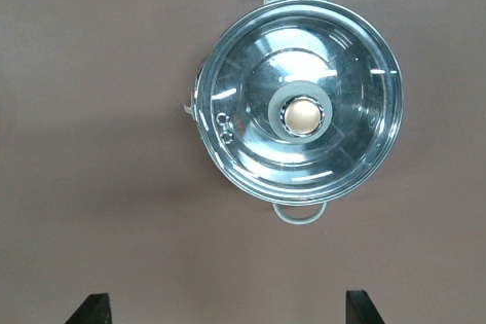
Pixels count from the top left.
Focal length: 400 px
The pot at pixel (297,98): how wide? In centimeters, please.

23.8

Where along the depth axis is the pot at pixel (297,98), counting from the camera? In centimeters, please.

41.0

